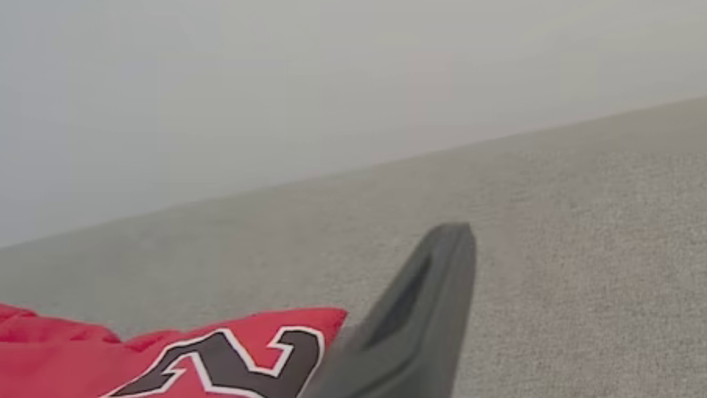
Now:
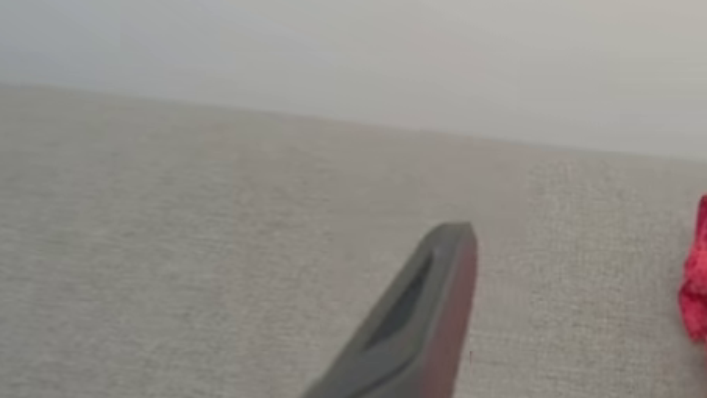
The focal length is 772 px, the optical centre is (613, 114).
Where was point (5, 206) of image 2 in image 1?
[320, 238]
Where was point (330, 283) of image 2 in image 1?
[561, 220]
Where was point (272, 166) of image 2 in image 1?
[494, 161]
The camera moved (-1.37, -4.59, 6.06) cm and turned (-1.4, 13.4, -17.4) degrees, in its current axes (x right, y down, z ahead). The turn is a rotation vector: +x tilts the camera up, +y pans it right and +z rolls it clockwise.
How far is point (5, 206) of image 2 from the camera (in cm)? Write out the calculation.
Match in image 1: (320, 238)
Lens distortion: too large to triangulate
Depth ≈ 31.6 cm
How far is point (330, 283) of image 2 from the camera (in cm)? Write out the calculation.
Match in image 1: (561, 220)
Lens distortion: small
With the camera's turn undone = (561, 220) rotated by (1.4, -13.4, 17.4) degrees = (348, 156)
Parallax in y = 156 - 283 = -127 px
Pixels from centre = 156 - 114 = 42 px
Depth = (focal length × move down - pixels from centre × move ahead) / parallax = (772 × (-4.59) - 42 × 6.06) / (-127) = (-3543.48 - 254.52) / (-127) = -3798 / (-127) = 29.9 cm
